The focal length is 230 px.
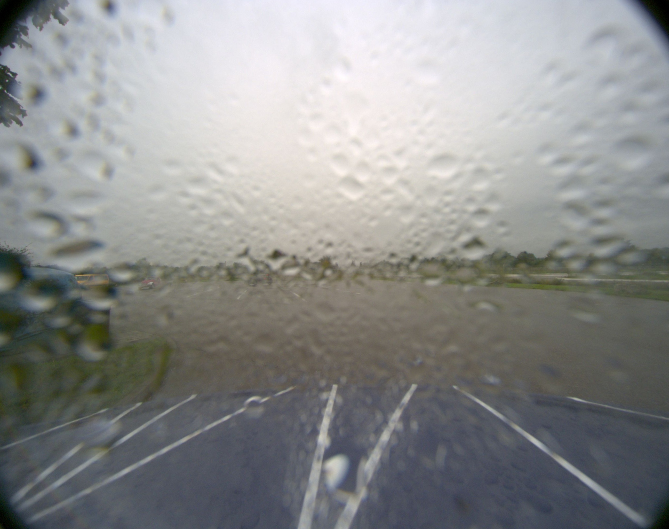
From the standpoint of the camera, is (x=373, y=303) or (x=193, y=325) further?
(x=373, y=303)

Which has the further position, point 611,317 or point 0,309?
point 611,317

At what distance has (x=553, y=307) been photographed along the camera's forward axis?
8234mm

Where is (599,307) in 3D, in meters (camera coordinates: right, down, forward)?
(8.87, 1.34, 7.89)

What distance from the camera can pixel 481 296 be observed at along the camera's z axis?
11513 mm

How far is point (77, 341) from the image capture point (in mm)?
4392

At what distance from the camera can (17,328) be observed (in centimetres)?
431

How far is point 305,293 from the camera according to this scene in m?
16.8

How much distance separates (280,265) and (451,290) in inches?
2618

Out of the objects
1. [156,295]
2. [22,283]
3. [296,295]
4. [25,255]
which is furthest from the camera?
[156,295]

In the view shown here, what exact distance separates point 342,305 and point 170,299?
12482 millimetres

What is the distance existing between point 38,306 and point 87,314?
1209 mm

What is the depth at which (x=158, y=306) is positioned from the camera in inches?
504

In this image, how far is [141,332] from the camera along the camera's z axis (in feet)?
22.7

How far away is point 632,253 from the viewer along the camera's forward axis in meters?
40.0

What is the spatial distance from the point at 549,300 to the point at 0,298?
622 inches

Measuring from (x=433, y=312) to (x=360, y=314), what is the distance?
2.60 meters

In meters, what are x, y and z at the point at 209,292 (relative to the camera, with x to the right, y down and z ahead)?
(-11.35, 2.25, 21.20)

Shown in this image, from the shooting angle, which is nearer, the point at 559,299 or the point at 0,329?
the point at 0,329

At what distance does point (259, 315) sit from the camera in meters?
8.94

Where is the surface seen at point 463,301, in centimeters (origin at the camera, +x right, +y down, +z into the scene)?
(574, 153, 1054)

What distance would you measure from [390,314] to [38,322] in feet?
28.1

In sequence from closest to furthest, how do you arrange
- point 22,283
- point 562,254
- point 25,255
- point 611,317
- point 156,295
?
1. point 22,283
2. point 611,317
3. point 25,255
4. point 156,295
5. point 562,254
